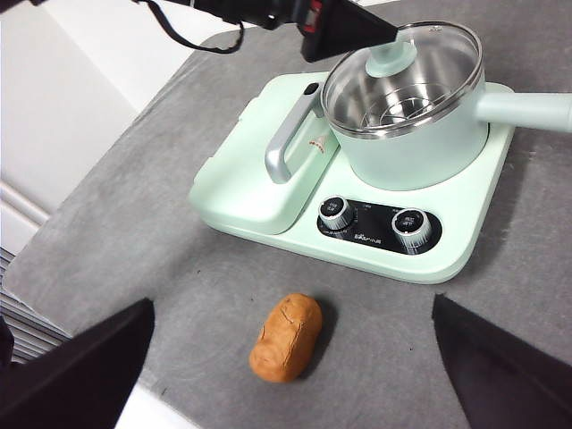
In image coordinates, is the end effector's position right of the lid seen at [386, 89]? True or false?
False
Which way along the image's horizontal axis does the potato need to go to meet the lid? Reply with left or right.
Right
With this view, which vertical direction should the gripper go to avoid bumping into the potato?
Up
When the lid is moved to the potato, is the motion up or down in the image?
Down
